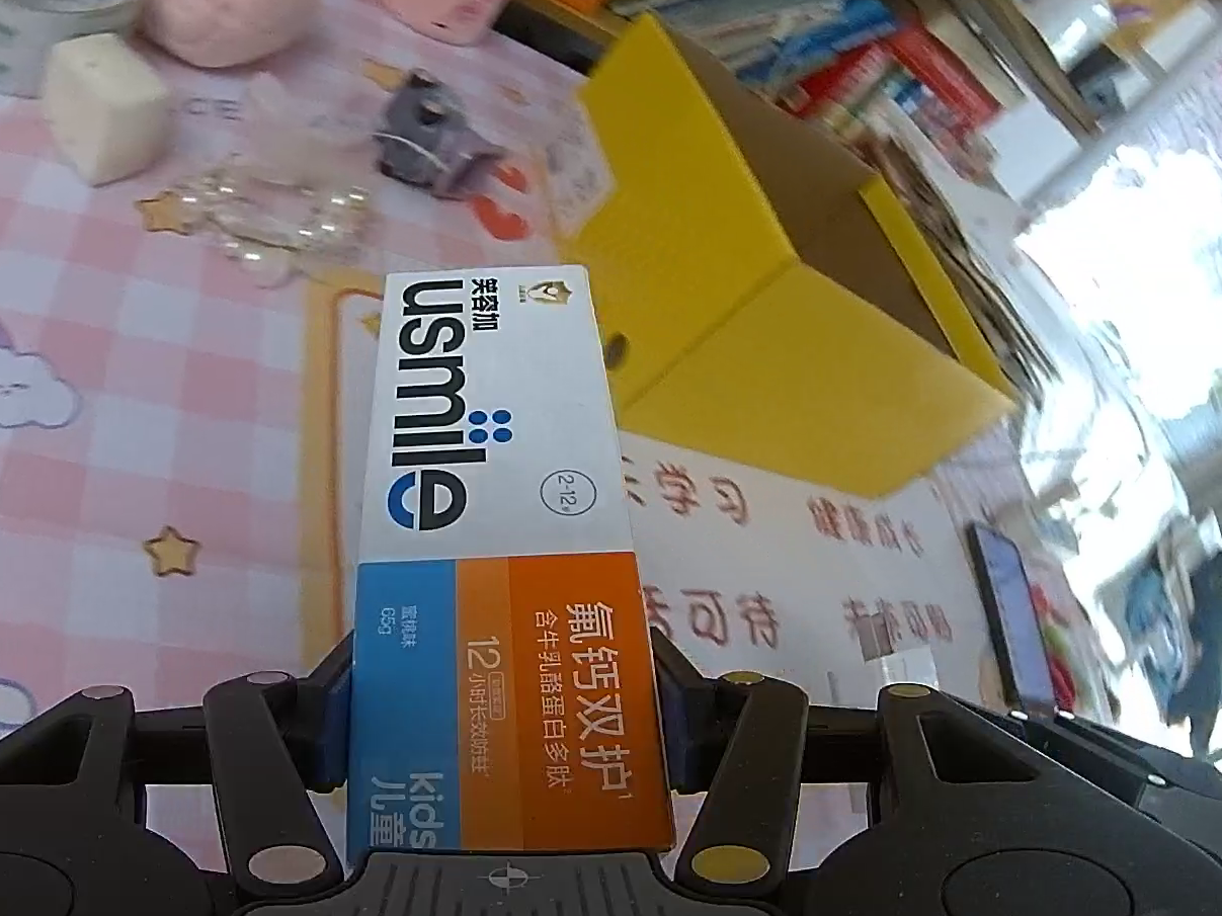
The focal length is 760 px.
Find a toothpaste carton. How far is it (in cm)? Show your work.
Pixel: (500, 532)
Edges: (356, 565), (636, 558)
Span in the image = √((636 - 356)² + (565 - 558)²) = 280 px
True span ≈ 4.6 cm
Distance from the camera = focal length × true span / span in the image = 760 × 4.6 / 280 = 12.5 cm
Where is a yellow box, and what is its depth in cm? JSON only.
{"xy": [774, 330], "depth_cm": 29.1}
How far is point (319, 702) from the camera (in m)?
0.101
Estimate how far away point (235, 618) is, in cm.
20.3
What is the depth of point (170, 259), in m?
0.253
